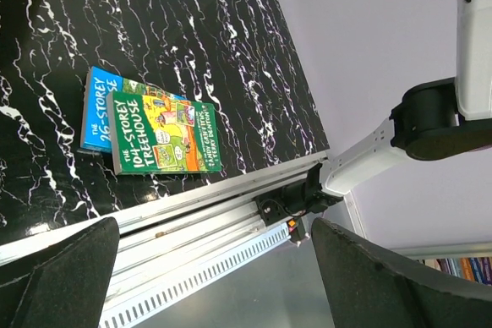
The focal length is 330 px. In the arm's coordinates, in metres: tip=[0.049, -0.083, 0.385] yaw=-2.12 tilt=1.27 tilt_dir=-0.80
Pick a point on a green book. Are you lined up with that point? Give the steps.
Green book: at (160, 135)
Spot straight below the gripper: (39, 262)
Gap right in the picture ~ 0.139 m
Gap up in the picture ~ 0.211 m
Picture right, in the arm's axes = (cos(yaw), sin(yaw)) = (cos(-2.12), sin(-2.12)) = (-0.522, -0.853)
Picture up, in the arm's axes = (-sin(yaw), cos(yaw)) = (0.853, -0.522)
Move = gap right * picture right + gap up * picture up = 0.139 * (-0.522, -0.853) + 0.211 * (0.853, -0.522) = (0.107, -0.229) m
Goal = tip + move = (0.049, -0.083) + (0.107, -0.229) = (0.156, -0.312) m
Length of the move = sqrt(0.107**2 + (-0.229)**2) = 0.253 m
Lined up (within 0.02 m)? 0.253 >= 0.02, so no
